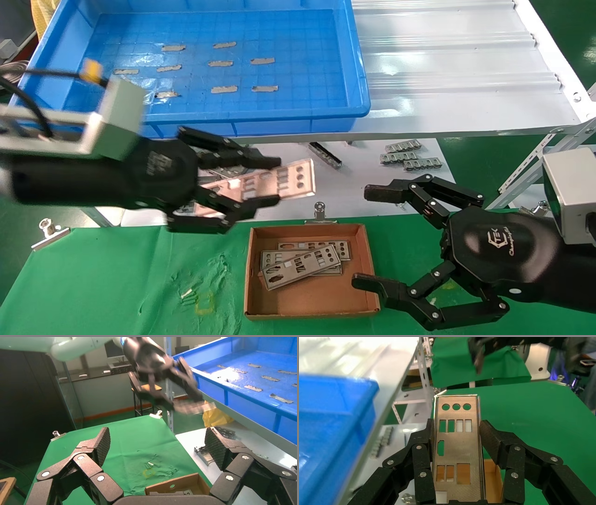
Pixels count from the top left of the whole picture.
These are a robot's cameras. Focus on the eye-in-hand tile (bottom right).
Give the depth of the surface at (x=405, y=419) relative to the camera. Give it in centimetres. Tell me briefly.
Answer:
The distance between the lens and the surface at (x=405, y=419) is 188.6 centimetres.
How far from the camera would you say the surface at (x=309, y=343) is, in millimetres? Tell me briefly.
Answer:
The camera sees the surface at (x=309, y=343) at a depth of 511 millimetres.
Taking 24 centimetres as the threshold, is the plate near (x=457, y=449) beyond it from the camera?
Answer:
Nope
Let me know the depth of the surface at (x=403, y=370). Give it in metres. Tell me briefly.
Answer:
The range from the camera to the surface at (x=403, y=370) is 0.421 metres.
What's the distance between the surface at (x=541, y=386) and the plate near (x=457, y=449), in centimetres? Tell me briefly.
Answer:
The Euclidean distance from the surface at (x=541, y=386) to the plate near (x=457, y=449) measures 76.7 centimetres.
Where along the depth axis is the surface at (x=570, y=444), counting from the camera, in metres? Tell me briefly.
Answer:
The z-distance from the camera to the surface at (x=570, y=444) is 0.541 metres.
